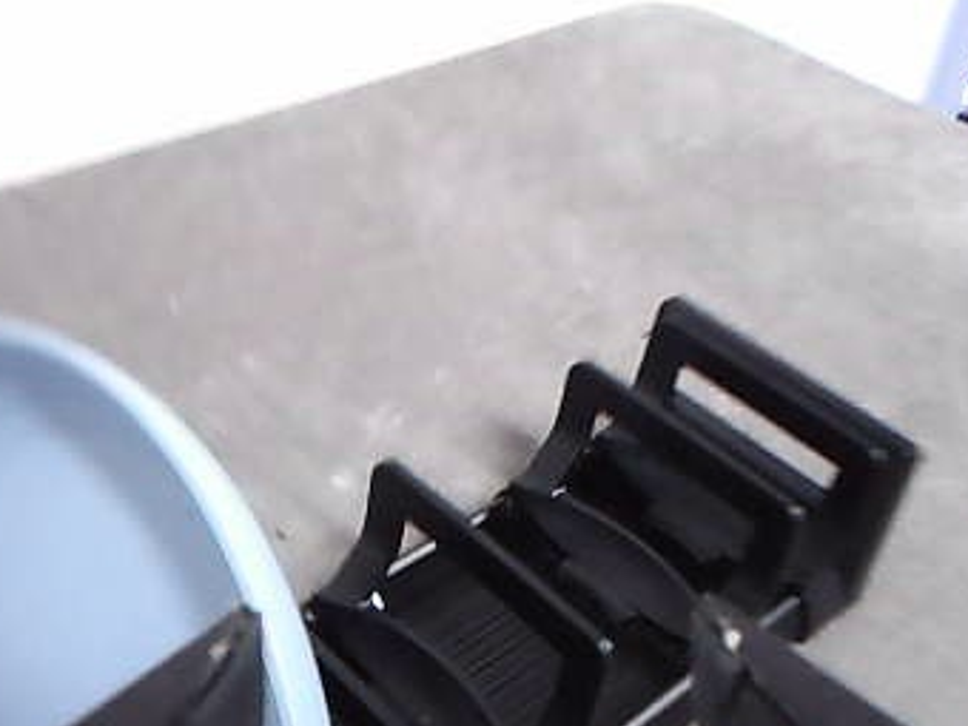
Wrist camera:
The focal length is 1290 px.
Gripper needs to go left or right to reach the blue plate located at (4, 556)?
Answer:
left
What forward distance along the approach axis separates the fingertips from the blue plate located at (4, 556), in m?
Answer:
around 0.169 m
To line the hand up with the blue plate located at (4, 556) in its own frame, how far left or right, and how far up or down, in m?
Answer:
0.117 m to the left / 0.079 m down
